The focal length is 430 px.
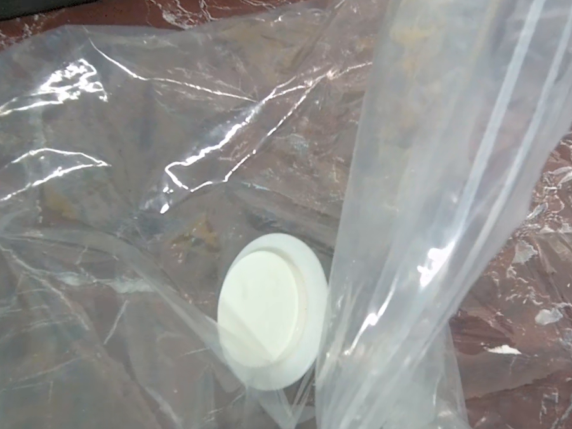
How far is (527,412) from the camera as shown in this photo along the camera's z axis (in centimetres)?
17.0

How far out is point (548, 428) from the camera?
16.6 centimetres

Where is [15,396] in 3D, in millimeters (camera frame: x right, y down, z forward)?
(-122, 79, 200)

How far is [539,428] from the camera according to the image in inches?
6.56

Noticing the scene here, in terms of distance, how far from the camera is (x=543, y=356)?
0.180m

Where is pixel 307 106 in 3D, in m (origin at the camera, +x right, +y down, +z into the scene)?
(0.015, -0.060, 0.264)

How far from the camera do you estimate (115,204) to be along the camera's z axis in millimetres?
242

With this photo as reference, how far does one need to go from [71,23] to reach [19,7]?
3.3cm

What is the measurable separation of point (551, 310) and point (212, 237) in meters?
0.171

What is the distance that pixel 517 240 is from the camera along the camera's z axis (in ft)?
0.687

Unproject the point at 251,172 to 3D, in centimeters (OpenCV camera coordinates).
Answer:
(-1.8, -2.1, 24.5)

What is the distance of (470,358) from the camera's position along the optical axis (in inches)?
7.24

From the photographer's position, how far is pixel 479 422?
170 mm

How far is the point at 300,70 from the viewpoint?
0.278 m
